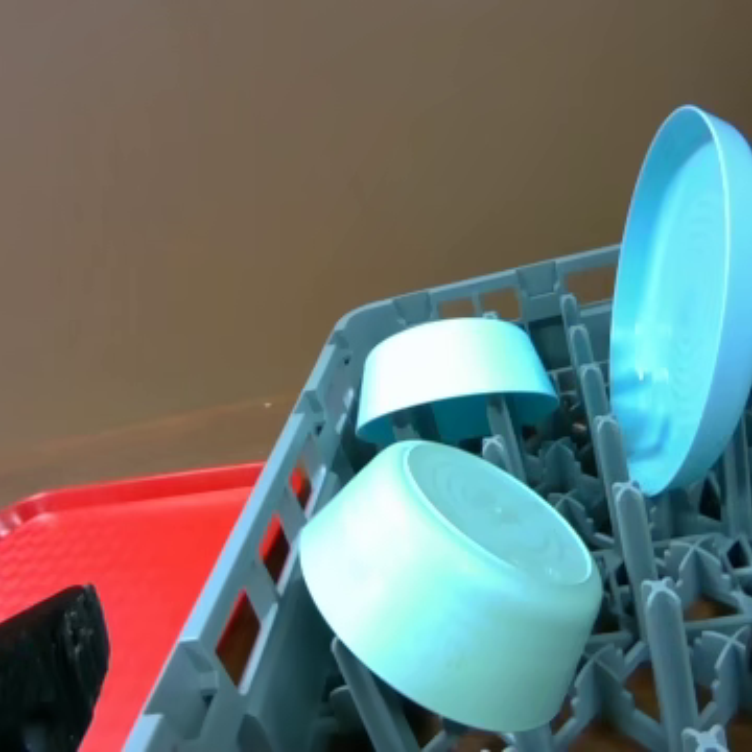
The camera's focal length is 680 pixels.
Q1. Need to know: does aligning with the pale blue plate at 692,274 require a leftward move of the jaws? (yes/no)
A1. no

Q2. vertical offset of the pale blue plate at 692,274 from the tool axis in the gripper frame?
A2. down: 0.028 m

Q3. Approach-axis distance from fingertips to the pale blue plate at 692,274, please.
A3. 0.270 m

